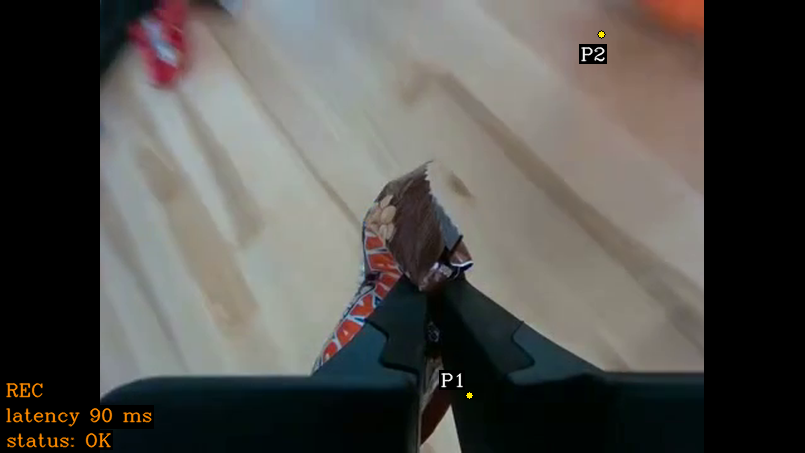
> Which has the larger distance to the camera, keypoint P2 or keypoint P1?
keypoint P2
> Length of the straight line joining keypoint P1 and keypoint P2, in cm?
24.8
